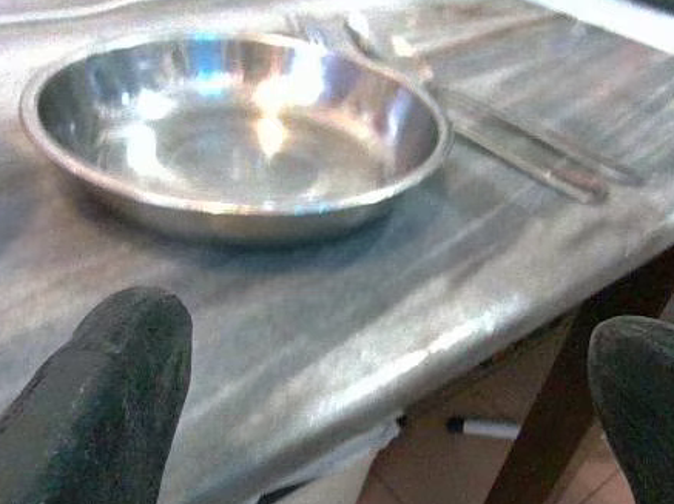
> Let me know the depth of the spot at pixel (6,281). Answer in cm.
That's 19.5cm.
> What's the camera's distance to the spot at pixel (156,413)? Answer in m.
Looks like 0.085m.
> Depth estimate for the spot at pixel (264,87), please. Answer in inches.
I'd say 11.8in.
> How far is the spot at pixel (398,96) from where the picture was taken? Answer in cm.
About 28.8cm.
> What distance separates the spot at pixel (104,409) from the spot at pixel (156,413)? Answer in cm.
2.0cm or so.
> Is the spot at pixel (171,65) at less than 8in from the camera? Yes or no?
No.
